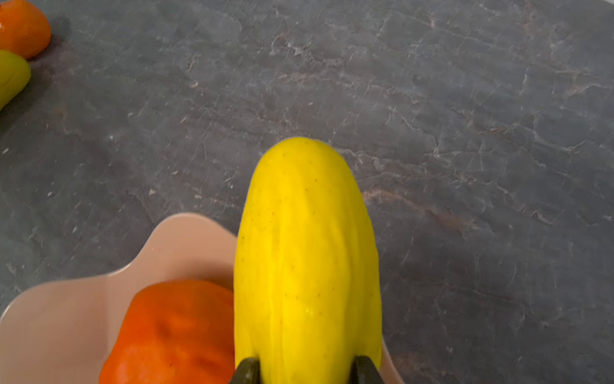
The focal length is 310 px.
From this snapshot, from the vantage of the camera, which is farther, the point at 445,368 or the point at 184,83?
the point at 184,83

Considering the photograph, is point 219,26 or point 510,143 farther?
point 219,26

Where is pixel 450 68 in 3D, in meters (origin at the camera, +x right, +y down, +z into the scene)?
(0.134, -0.108, 0.296)

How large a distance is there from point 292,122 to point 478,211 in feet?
0.553

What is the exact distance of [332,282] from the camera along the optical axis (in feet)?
0.279

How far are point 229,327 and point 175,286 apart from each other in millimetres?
34

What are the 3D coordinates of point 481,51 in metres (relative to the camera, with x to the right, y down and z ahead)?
(0.165, -0.124, 0.300)

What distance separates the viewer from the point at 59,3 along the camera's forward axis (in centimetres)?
39.9

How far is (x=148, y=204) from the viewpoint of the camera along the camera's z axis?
26.5 cm

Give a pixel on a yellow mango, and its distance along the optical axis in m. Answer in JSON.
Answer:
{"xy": [304, 273], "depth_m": 0.084}

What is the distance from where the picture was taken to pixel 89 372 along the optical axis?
0.186 m

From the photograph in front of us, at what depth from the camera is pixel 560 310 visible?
0.203m

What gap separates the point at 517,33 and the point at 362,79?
0.157 meters

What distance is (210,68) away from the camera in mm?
325

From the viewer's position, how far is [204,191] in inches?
10.43

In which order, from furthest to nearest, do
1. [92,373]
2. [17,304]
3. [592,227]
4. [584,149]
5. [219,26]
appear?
[219,26] > [584,149] > [592,227] > [92,373] > [17,304]

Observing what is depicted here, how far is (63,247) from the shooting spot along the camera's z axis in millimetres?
255

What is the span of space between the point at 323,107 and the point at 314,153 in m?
0.200
